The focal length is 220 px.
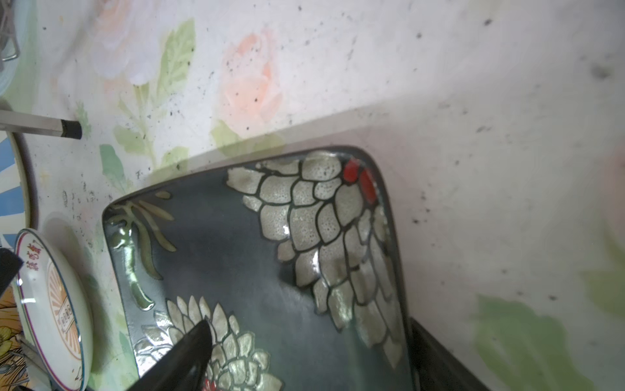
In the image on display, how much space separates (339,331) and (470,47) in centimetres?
11.3

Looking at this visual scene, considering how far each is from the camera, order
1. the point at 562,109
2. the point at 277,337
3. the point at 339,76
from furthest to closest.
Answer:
the point at 277,337, the point at 339,76, the point at 562,109

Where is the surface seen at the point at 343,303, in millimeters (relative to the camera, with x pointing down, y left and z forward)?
(40, -16, 94)

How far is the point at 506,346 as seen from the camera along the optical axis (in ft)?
0.270

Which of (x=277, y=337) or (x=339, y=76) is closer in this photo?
(x=339, y=76)

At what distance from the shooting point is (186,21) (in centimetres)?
13.1

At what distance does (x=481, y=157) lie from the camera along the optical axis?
78 millimetres

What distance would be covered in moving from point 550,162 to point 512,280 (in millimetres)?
39

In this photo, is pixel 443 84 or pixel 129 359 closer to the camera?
pixel 443 84

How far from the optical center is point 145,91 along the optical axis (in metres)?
0.158

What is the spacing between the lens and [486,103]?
75 mm

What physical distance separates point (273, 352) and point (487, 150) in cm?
13.2

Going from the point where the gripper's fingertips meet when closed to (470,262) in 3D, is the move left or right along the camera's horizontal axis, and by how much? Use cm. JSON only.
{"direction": "right", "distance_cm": 6.2}

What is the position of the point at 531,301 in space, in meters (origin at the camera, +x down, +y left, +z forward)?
(0.032, -0.080, 0.077)

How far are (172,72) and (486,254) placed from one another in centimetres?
19.2

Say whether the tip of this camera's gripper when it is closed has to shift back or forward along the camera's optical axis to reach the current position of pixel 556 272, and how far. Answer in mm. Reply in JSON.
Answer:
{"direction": "back", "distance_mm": 22}

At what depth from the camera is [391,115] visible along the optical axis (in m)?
0.089

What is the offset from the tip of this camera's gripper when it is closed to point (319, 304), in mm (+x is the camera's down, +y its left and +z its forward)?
(-8, -5, 5)

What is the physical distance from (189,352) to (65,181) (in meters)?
0.293

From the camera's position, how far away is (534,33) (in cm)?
6.8

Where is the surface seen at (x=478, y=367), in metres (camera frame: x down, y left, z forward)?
(0.061, -0.069, 0.087)

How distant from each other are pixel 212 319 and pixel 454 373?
13.0 centimetres

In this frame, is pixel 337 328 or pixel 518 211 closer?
pixel 518 211

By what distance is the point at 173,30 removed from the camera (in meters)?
0.137

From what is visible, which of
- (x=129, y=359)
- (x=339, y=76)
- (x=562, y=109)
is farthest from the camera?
(x=129, y=359)

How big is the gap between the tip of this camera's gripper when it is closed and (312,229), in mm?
40

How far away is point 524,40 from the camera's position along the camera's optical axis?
6.9 cm
